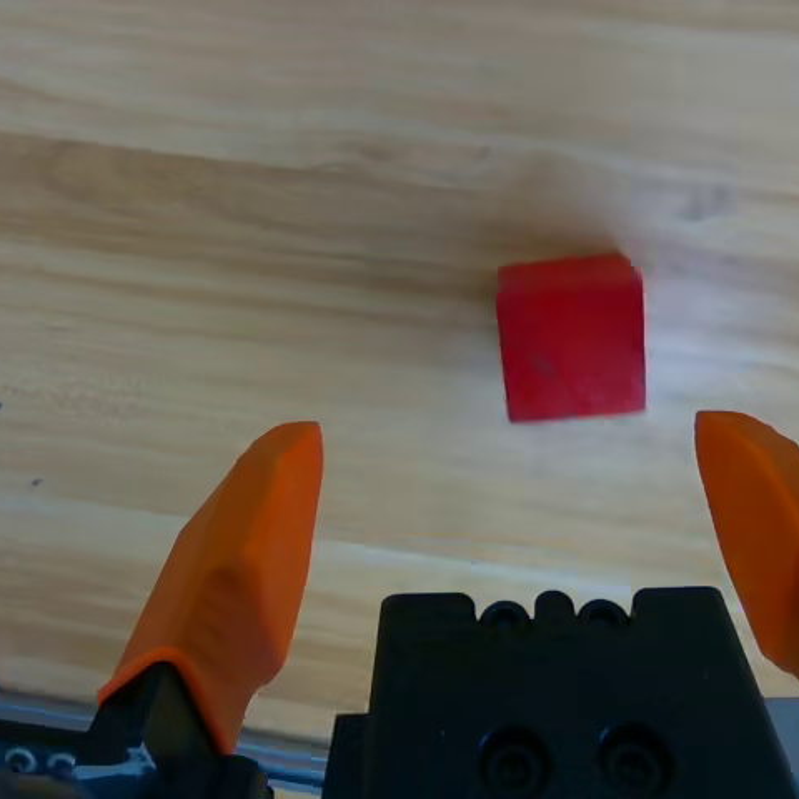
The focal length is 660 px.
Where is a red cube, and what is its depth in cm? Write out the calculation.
Pixel: (573, 312)
Endpoints: (500, 344), (642, 331)
Apparent size = √((642 - 500)² + (344 - 331)²) = 143 px
Actual size ≈ 3.9 cm
Depth = focal length × actual size / apparent size = 660 × 3.9 / 143 = 18.0 cm
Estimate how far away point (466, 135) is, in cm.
20.3
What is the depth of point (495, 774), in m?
0.061
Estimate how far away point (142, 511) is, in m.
0.266
